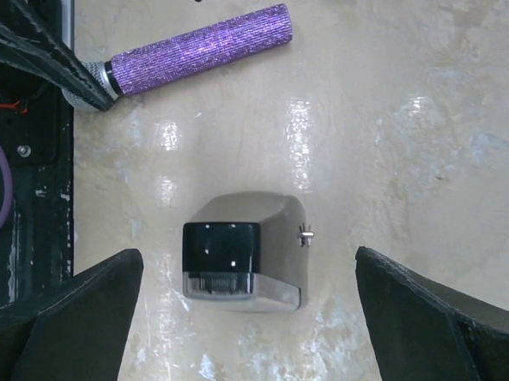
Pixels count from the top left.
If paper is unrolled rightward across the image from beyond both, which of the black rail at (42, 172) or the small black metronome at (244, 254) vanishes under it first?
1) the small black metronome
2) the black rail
2) the black rail

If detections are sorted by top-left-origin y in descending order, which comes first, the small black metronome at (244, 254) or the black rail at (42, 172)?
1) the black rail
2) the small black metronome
2) the small black metronome

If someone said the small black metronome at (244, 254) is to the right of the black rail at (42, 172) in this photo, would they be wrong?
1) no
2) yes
1) no

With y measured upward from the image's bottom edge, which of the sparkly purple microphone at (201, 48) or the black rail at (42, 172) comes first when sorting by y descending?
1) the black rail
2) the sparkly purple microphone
2) the sparkly purple microphone

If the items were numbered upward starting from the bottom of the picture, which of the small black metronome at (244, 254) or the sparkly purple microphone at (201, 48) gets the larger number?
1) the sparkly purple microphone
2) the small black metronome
1) the sparkly purple microphone

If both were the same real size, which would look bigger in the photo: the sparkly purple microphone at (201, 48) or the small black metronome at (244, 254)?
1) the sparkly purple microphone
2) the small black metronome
2) the small black metronome

